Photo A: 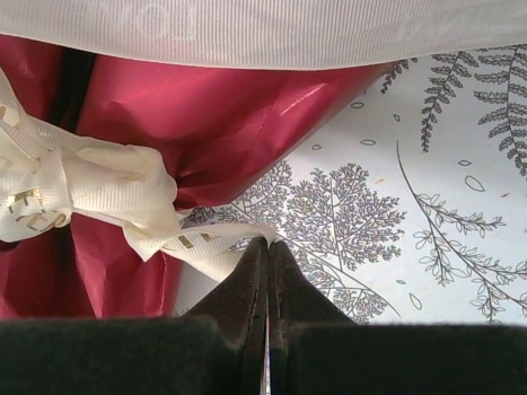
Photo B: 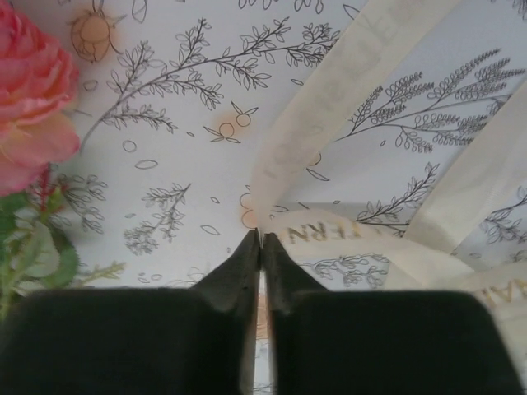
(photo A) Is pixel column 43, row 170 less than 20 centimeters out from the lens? yes
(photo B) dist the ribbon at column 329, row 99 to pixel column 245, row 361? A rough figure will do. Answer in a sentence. The straight-line distance between the ribbon at column 329, row 99 and pixel column 245, row 361 is 11 centimeters.
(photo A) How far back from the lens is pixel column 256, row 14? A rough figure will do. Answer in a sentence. The depth of pixel column 256, row 14 is 12 centimeters.
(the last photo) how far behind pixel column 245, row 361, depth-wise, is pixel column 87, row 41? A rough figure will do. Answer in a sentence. The depth of pixel column 87, row 41 minus the depth of pixel column 245, row 361 comes out to 7 centimeters.
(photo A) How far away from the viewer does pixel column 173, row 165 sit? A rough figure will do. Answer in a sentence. Pixel column 173, row 165 appears at a camera distance of 16 centimeters.
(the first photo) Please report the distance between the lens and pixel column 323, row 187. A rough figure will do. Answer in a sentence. Pixel column 323, row 187 sits 19 centimeters from the camera.
